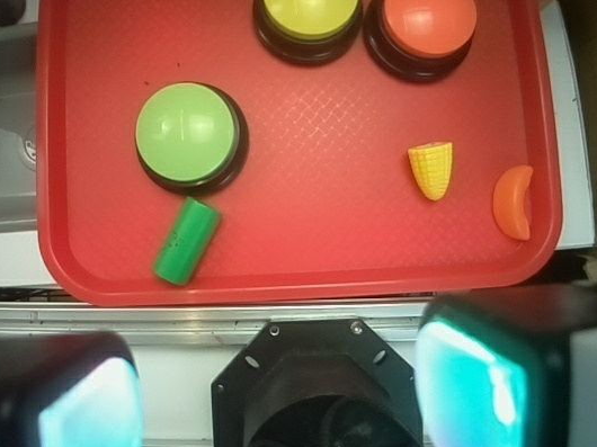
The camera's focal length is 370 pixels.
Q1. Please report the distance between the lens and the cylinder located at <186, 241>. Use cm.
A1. About 26.6 cm.

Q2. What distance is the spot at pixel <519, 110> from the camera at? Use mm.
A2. The depth is 311 mm.

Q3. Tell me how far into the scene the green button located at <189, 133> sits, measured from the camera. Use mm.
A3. About 261 mm from the camera.

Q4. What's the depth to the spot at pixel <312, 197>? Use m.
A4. Roughly 0.298 m from the viewpoint.

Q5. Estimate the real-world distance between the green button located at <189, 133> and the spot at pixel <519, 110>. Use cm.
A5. Straight line: 27.2 cm.

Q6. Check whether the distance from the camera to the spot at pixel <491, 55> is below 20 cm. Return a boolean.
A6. false

